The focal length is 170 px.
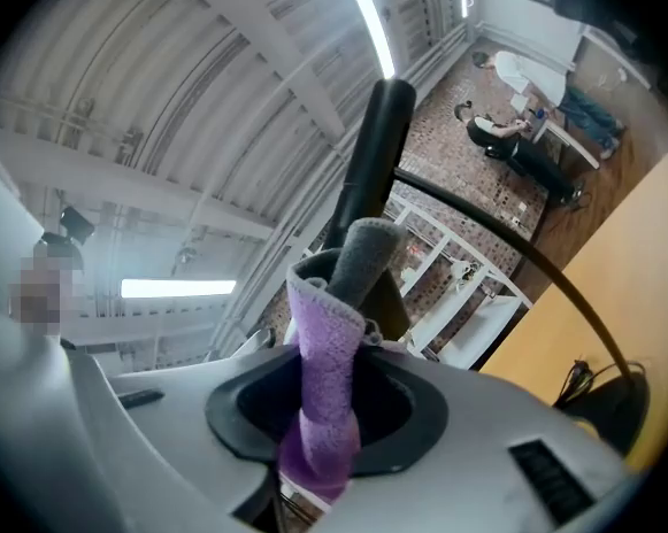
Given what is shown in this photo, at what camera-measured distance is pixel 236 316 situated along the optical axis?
8.631 ft

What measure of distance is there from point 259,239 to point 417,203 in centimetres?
227.3

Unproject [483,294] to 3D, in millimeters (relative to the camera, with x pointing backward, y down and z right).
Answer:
(-1607, 334, 1679)

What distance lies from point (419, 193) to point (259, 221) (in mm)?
2055

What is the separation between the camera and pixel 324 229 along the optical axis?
247.9 centimetres

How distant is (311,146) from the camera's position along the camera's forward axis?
201.7cm

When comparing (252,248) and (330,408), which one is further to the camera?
(252,248)

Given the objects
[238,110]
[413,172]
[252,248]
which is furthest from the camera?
[252,248]

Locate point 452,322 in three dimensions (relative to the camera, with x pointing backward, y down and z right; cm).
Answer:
(-175.8, 65.5, 136.9)

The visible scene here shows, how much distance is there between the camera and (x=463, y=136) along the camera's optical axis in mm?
1684

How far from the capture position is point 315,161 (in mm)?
2259

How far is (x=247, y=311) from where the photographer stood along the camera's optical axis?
9.712 feet

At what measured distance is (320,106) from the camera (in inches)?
55.01

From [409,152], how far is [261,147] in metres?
1.923

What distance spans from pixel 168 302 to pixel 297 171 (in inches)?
103.60

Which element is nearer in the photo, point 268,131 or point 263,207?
point 268,131

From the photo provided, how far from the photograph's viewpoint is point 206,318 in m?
2.478

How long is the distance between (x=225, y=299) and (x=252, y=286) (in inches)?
33.15

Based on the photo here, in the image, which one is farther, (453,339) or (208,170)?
(453,339)

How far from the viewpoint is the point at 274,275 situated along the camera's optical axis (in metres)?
2.781

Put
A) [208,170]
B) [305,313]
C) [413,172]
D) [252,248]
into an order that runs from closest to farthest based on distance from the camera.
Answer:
[305,313], [208,170], [413,172], [252,248]

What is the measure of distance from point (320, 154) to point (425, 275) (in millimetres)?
2174

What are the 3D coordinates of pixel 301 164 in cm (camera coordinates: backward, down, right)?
(-213.9, -140.3, -43.8)
